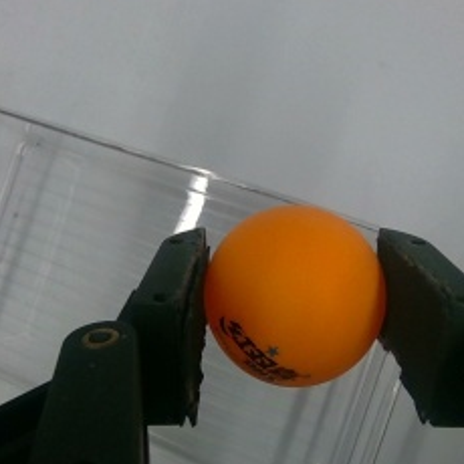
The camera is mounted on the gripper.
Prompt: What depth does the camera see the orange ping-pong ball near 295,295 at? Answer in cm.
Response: roughly 7.3 cm

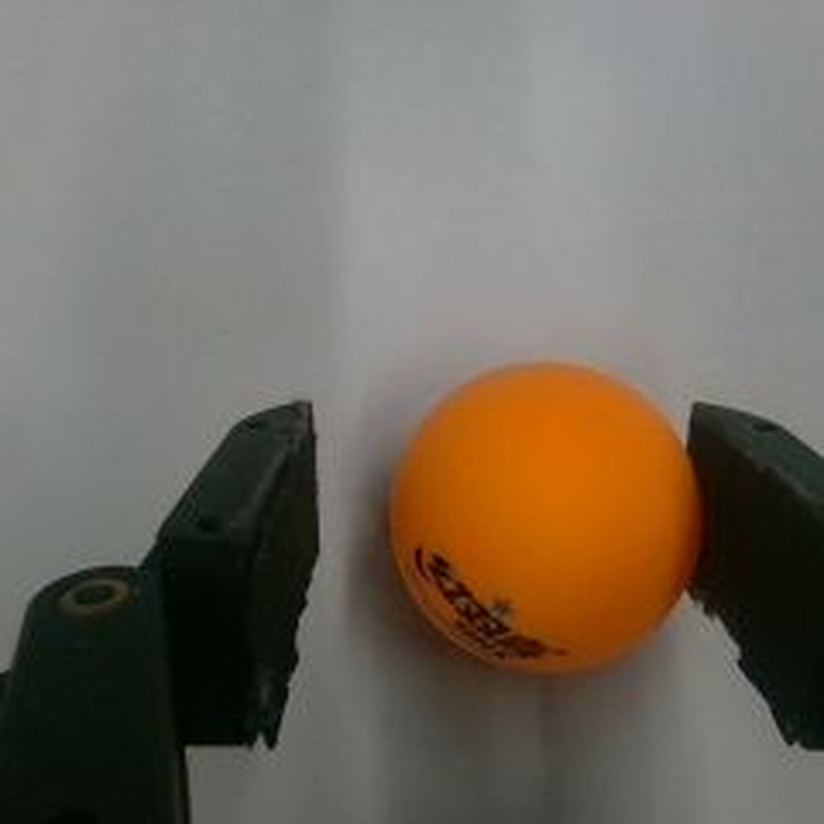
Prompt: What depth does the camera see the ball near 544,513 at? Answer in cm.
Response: roughly 8.4 cm

